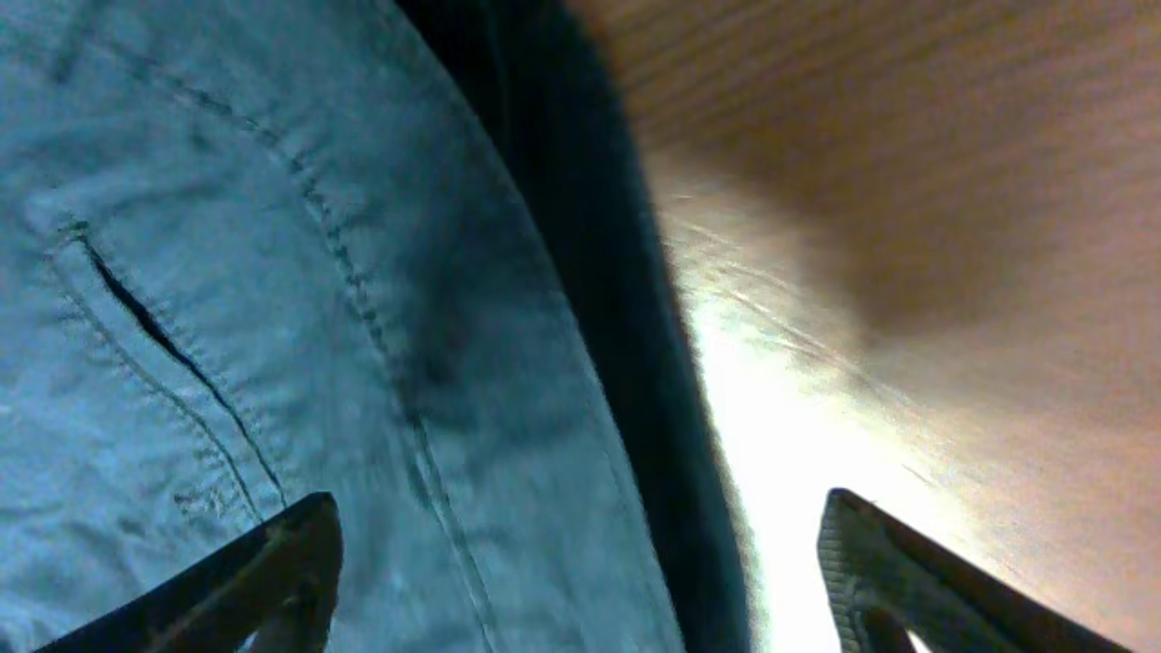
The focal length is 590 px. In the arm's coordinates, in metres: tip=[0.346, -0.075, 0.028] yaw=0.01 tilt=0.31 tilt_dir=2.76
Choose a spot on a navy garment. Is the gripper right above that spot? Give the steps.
Navy garment: at (336, 302)
Where the gripper would land: (626, 429)
Gap right in the image ≈ -0.069 m
Gap up in the image ≈ 0.025 m
Image right, in the arm's axes = (cos(yaw), sin(yaw)) = (cos(0.01), sin(0.01)) = (1.000, 0.010)
Image up, in the arm's axes = (-sin(yaw), cos(yaw)) = (-0.010, 1.000)
Move = gap right × image right + gap up × image up = -0.069 × (1.000, 0.010) + 0.025 × (-0.010, 1.000) = (-0.069, 0.024) m
Goal = tip + move = (0.346, -0.075) + (-0.069, 0.024) = (0.277, -0.051) m
Distance to move = √((-0.069)² + 0.024²) = 0.073 m
Lined up (within 0.02 m)? 0.073 ≥ 0.02, so no
